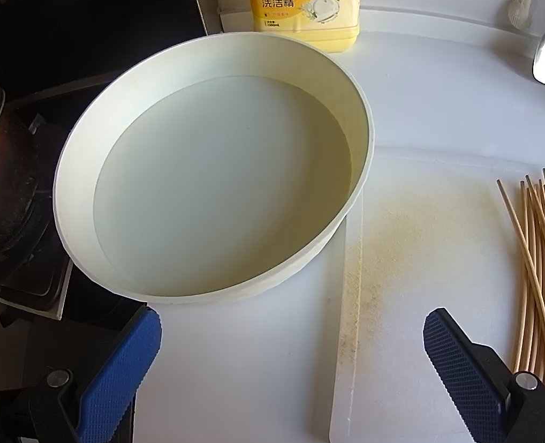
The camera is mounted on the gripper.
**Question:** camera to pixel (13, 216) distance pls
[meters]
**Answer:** I'd estimate 0.250 m.

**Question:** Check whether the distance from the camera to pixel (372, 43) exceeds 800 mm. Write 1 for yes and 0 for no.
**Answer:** 0

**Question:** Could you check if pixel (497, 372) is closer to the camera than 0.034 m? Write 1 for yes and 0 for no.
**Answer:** 0

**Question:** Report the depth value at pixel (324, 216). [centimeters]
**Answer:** The depth is 26.6 cm.

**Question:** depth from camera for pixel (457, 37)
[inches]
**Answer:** Close to 15.4 in.

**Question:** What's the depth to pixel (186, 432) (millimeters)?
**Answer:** The depth is 220 mm.

